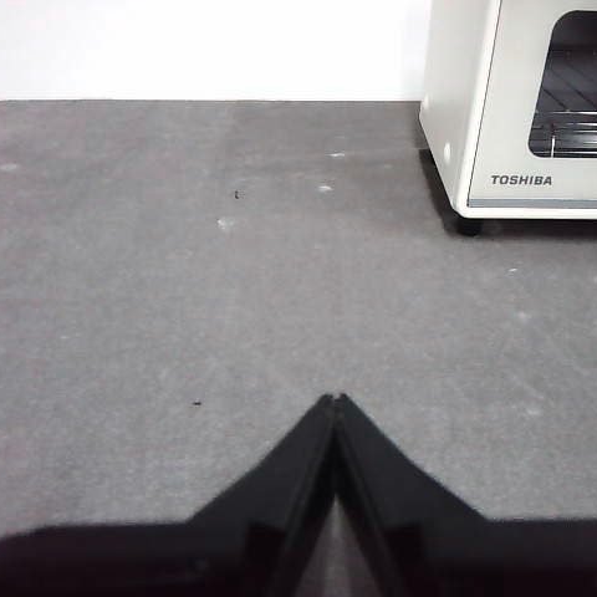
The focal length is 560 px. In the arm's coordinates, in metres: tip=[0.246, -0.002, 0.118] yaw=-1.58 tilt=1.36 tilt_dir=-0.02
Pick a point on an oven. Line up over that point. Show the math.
Oven: at (511, 124)
Going straight down, the gripper lands: below the image
Gap right in the image ≈ 0.113 m
Gap up in the image ≈ 0.273 m
Image right, in the arm's axes = (cos(yaw), sin(yaw)) = (cos(-1.58), sin(-1.58)) = (-0.009, -1.000)
Image up, in the arm's axes = (-sin(yaw), cos(yaw)) = (1.000, -0.009)
Move = gap right × image right + gap up × image up = 0.113 × (-0.009, -1.000) + 0.273 × (1.000, -0.009) = (0.272, -0.115) m
New position = tip + move = (0.246, -0.002) + (0.272, -0.115) = (0.518, -0.117) m
Length of the move = √(0.272² + (-0.115)²) = 0.295 m
Lined up already (within 0.02 m)? 0.295 ≥ 0.02, so no
